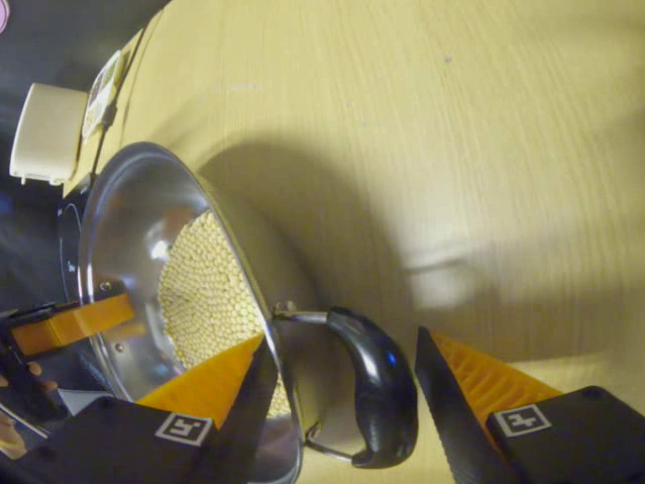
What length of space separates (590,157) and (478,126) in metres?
0.060

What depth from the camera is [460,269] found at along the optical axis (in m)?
0.148

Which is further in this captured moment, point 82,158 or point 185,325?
point 82,158

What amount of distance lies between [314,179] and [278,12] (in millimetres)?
184

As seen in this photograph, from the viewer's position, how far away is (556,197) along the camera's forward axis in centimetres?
12.0

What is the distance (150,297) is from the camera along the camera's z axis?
0.277 m

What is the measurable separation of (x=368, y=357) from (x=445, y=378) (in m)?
0.029

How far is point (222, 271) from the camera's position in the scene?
0.230 metres

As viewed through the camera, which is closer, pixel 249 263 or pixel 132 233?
pixel 249 263

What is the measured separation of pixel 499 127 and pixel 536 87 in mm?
34

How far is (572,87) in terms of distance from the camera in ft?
0.352

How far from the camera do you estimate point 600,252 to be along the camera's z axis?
10.8 cm

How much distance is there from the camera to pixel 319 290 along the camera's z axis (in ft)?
0.638

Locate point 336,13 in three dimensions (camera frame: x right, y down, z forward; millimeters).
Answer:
(8, -187, 182)

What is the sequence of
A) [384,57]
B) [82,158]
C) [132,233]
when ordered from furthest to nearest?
1. [82,158]
2. [132,233]
3. [384,57]

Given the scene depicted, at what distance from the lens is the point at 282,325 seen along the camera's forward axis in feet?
0.398

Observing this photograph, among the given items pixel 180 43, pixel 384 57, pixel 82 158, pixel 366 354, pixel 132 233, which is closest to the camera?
pixel 366 354

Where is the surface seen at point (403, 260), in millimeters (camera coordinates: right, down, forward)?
(41, 11, 164)

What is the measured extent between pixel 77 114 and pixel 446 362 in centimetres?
81.8

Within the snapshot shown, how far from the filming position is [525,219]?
12.9cm

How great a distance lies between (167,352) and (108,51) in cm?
63.5

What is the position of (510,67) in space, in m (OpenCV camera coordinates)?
(0.097, -0.100, 0.125)

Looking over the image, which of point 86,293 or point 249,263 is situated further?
point 86,293
